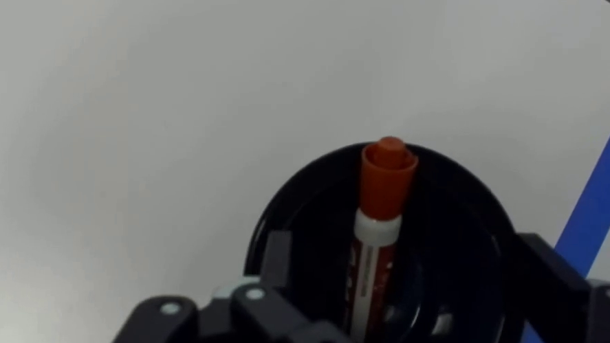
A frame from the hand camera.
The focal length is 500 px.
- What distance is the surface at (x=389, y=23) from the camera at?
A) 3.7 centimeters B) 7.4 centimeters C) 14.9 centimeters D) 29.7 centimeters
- D) 29.7 centimeters
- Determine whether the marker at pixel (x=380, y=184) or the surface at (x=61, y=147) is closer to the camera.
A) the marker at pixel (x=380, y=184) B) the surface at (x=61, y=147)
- A) the marker at pixel (x=380, y=184)
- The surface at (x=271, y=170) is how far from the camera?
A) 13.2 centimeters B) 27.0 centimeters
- B) 27.0 centimeters
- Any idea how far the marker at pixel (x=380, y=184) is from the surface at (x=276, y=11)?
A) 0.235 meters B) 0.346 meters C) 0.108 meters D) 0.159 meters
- D) 0.159 meters
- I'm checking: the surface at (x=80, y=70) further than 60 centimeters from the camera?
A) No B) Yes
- A) No
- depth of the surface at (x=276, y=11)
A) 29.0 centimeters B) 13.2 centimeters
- A) 29.0 centimeters
